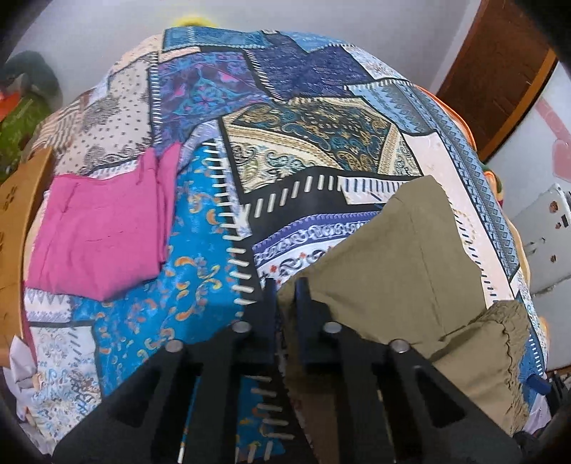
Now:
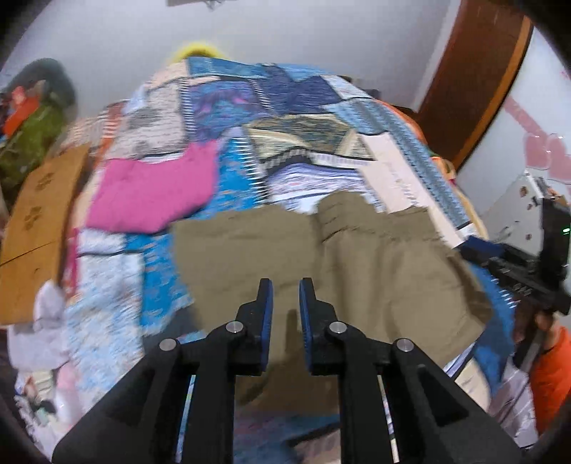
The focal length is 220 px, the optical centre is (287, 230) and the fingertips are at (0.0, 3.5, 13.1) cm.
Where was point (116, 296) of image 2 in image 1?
[75, 385]
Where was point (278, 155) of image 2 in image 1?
[276, 187]
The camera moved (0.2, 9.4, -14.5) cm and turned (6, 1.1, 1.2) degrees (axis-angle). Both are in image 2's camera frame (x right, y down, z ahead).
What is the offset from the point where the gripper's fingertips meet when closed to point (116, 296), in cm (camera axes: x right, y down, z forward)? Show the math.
In image 1: (75, 385)
Lens distortion: too large to triangulate
Depth ≈ 22.2 cm
Right of the camera ≈ -23.2 cm
Down from the camera ≈ 9.0 cm
Offset = (right, down, depth) - fingertips = (-23.2, 9.0, 22.2) - (0.0, 3.5, 13.1) = (-23.2, 5.5, 9.1) cm
If I closed now, would that point be between the fingertips? no
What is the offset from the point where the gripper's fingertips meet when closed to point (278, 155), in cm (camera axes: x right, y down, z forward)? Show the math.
In image 1: (276, 187)
Lens distortion: small
Without the rotation = (276, 187) rotated by (-6, -1.1, -1.2) degrees = (271, 211)
Disparity in y = 211 - 155 = 56 px
Pixels from centre = 211 - 230 = -19 px
Depth = (focal length · move down - pixels from centre · move ahead) / disparity = (220 · 9.4 - (-19) · (-14.5)) / 56 = (2068 - 275.5) / 56 = 1792.5 / 56 = 32.0 cm
Right of the camera ≈ -1.3 cm
Down from the camera ≈ -11.3 cm
Offset = (right, down, depth) - fingertips = (-1.3, -11.3, 32.0) - (0.0, 3.5, 13.1) = (-1.3, -14.8, 18.9) cm
If I closed now, would that point be between the fingertips? no
